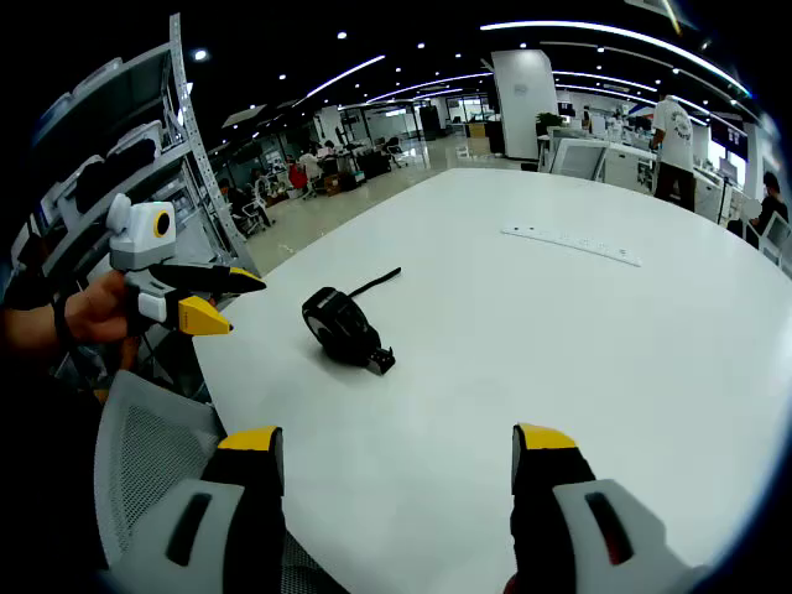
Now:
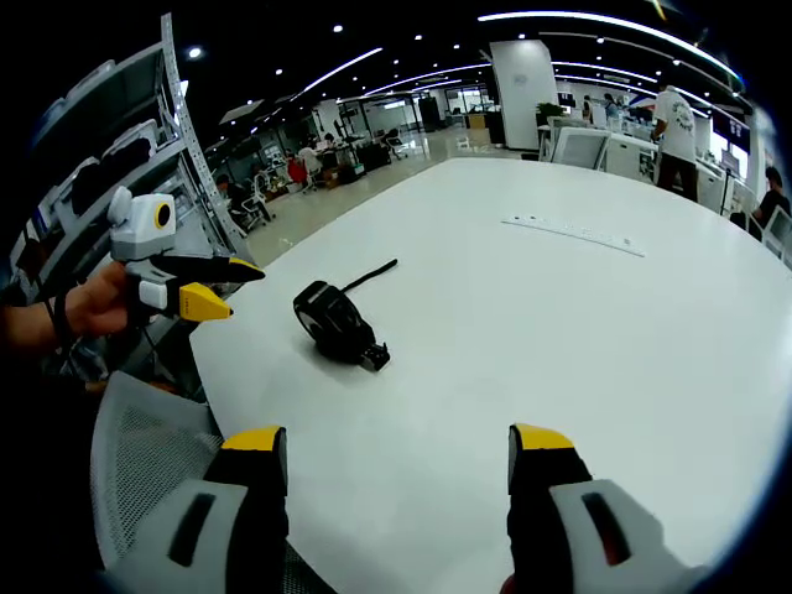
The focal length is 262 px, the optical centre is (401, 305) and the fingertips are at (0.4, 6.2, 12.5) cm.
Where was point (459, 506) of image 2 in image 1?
[463, 506]
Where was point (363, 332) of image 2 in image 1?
[370, 336]
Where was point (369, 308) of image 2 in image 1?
[373, 314]
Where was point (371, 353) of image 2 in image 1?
[377, 357]
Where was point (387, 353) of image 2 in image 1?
[393, 357]
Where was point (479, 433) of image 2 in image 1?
[481, 435]
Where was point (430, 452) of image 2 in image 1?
[433, 452]
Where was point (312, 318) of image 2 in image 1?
[321, 323]
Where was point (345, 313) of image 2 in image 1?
[354, 318]
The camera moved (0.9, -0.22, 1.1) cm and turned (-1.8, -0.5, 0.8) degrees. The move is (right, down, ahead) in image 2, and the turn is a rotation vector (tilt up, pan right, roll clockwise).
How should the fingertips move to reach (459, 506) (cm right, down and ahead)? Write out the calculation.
In image 1: (463, 506)
Lens distortion: too large to triangulate
Depth ~ 15.9 cm
Right of the camera ~ 4.6 cm
Down from the camera ~ 16.0 cm
Offset = (right, down, depth) - fingertips = (4.6, 16.0, 15.9) - (0.4, 6.2, 12.5) = (4.2, 9.8, 3.4) cm
Between the fingers? no
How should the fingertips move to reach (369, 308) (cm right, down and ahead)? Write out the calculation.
In image 1: (373, 314)
Lens distortion: small
Without the rotation = (373, 314) rotated by (1.8, 0.5, -0.8) degrees = (375, 306)
Shift in x = 375 - 369 = 6 px, too small to triangulate
Depth ~ 36.7 cm
Right of the camera = (x - centre x) * depth / focal length = (369 - 401) * 36.7 / 262 = -4.5 cm
Down from the camera = (y - centre y) * depth / focal length = (308 - 305) * 36.7 / 262 = 0.4 cm
Offset = (right, down, depth) - fingertips = (-4.5, 0.4, 36.7) - (0.4, 6.2, 12.5) = (-4.9, -5.8, 24.2) cm
Between the fingers? no
